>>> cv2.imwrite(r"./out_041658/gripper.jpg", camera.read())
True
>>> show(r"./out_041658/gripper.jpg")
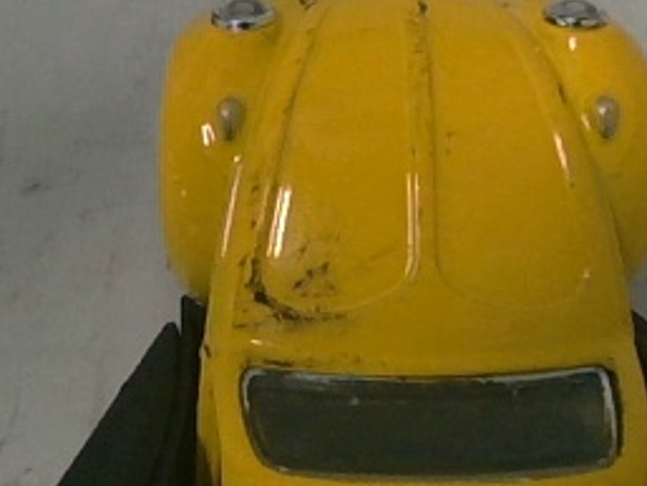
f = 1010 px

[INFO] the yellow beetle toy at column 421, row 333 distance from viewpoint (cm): 8.3
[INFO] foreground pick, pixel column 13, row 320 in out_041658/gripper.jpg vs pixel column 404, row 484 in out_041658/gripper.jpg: pixel column 404, row 484 in out_041658/gripper.jpg
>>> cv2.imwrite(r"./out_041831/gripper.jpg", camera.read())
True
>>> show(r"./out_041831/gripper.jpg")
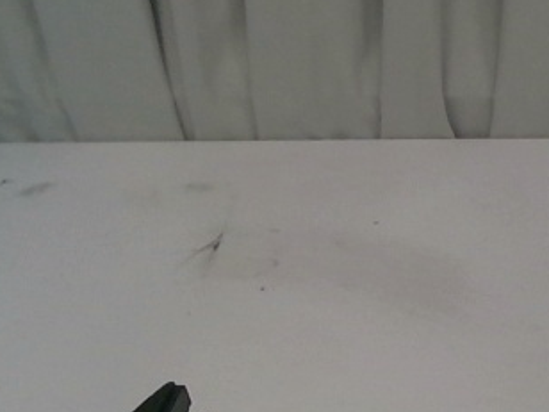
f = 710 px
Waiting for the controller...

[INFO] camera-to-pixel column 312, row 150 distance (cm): 77.4
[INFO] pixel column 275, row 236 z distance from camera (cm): 62.3
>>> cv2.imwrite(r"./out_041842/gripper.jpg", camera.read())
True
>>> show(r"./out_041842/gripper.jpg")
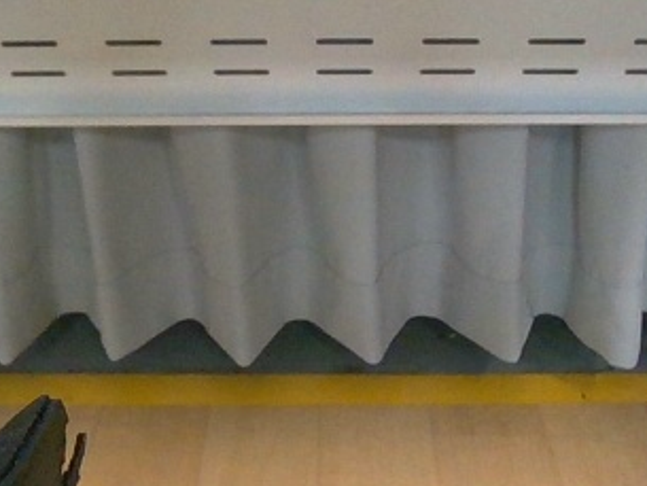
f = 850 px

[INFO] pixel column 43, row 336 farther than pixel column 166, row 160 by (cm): 15.7
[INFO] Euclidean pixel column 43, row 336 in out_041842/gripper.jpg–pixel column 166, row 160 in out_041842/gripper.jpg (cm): 30.4
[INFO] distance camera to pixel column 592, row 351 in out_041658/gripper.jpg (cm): 8.5
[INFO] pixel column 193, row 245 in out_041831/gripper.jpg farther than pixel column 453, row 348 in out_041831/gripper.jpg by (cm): 13.8
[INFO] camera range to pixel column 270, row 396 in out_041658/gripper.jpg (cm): 8.2
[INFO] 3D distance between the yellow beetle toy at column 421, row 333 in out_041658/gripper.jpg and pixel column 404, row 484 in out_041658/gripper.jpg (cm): 1.2
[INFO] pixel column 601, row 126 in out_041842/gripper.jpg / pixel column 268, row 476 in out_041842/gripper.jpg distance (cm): 45.1
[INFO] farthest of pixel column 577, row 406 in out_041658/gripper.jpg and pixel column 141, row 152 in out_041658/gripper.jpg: pixel column 141, row 152 in out_041658/gripper.jpg
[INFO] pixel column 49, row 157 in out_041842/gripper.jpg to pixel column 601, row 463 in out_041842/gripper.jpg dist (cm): 62.2
